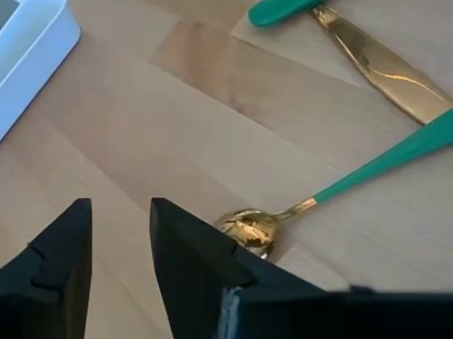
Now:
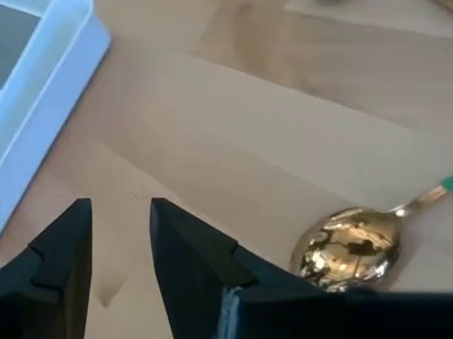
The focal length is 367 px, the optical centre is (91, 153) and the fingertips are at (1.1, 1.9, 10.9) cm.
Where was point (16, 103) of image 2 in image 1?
out of view
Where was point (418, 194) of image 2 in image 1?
[296, 202]
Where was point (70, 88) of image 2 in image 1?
[36, 75]
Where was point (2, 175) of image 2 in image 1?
out of view
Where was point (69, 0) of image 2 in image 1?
out of view
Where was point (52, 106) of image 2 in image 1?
[18, 88]
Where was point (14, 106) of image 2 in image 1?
out of view
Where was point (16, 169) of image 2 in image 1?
out of view
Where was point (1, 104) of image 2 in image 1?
out of view
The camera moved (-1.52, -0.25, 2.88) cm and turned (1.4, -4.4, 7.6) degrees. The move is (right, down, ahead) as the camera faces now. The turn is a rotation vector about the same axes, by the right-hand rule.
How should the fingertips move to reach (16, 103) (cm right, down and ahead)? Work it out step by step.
Match in image 1: out of view, so can't triangulate
Depth ≈ 34.8 cm
Right of the camera = (x − centre x) × depth ÷ focal length = (16 − 91) × 34.8 ÷ 367 = -7.1 cm
Down from the camera = (y − centre y) × depth ÷ focal length = (103 − 153) × 34.8 ÷ 367 = -4.7 cm
From the fingertips = (right, down, depth) − fingertips = (-7.1, -4.7, 34.8) − (1.1, 1.9, 10.9) = (-8.2, -6.6, 23.9) cm
Between the fingers? no
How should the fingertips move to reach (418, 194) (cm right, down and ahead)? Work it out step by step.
Match in image 1: (296, 202)
Lens distortion: small
With the camera's turn undone = (296, 202) rotated by (-1.4, 4.4, -7.6) degrees = (341, 183)
Parallax in x = 341 − 418 = -77 px
Pixels from centre = 341 − 91 = 250 px
Depth = (focal length × move right − pixels from centre × move ahead) ÷ parallax = (367 × (-1.52) − 250 × 2.88) ÷ (-77) = (-557.84 − 720) ÷ (-77) = -1277.84 ÷ (-77) = 16.6 cm
Right of the camera ≈ 15.0 cm
Down from the camera ≈ 1.9 cm
From the fingertips = (right, down, depth) − fingertips = (15.0, 1.9, 16.6) − (1.1, 1.9, 10.9) = (13.9, 0.0, 5.7) cm
Between the fingers? no
